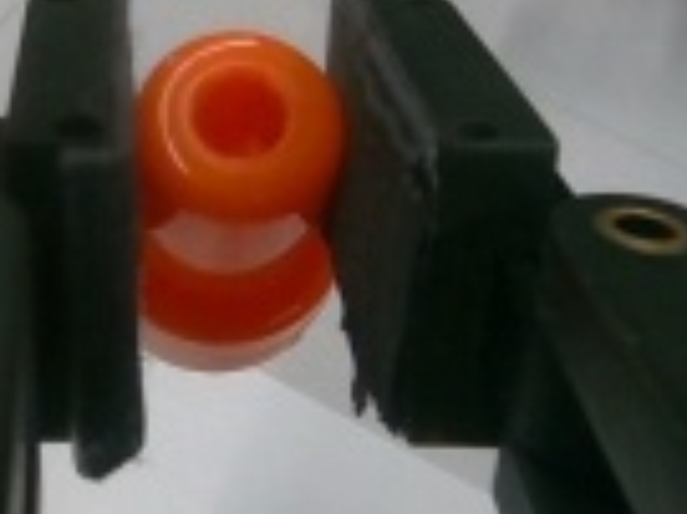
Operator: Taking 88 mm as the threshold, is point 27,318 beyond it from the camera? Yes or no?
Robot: no
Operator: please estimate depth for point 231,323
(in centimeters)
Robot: Point 231,323 sits about 11.0 cm away.
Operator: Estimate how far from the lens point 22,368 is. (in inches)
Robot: Close to 2.5 in.
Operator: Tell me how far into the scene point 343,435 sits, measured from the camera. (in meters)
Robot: I'd estimate 0.217 m.
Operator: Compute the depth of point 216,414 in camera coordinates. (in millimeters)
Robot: Somewhere near 210 mm.
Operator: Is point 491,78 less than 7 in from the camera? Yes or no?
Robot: yes
